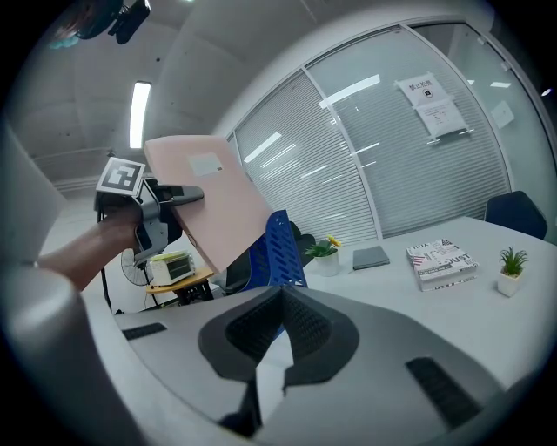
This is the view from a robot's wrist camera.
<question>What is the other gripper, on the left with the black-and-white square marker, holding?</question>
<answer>It is holding a flat, pale pink folder-like object with a small light label on it.</answer>
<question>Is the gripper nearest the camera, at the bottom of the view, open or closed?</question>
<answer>It looks closed or nearly closed.</answer>
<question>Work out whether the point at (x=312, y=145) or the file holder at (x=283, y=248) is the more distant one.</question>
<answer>the point at (x=312, y=145)</answer>
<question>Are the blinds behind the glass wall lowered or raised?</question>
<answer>The blinds are lowered.</answer>
